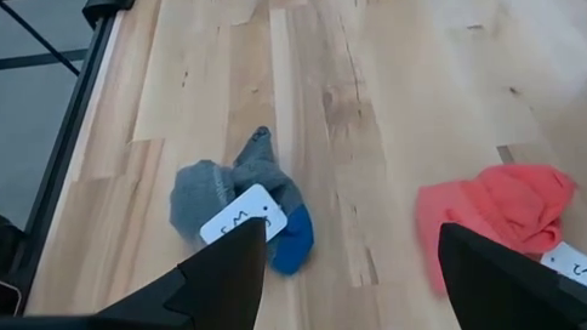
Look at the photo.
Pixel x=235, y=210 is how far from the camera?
approximately 10.1 inches
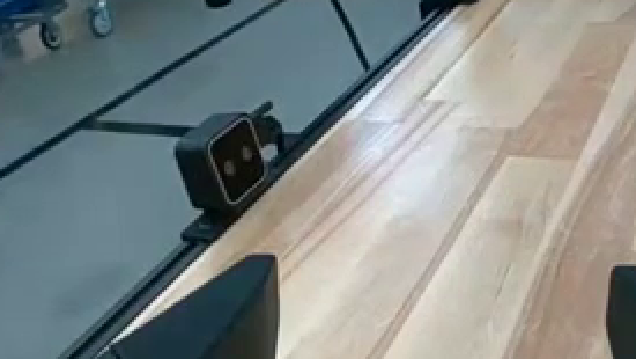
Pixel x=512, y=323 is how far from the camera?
approximately 12.9 inches
